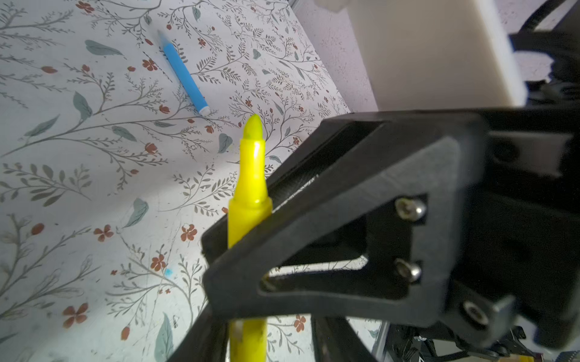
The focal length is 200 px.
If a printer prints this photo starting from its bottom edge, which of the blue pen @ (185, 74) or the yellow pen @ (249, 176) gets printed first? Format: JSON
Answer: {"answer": "the yellow pen"}
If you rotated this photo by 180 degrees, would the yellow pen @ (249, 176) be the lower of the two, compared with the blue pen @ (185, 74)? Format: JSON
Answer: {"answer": "no"}
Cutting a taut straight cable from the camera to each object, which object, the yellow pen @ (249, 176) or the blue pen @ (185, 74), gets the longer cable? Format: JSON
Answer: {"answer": "the blue pen"}
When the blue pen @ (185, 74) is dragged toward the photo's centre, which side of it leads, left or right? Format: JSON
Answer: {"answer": "right"}
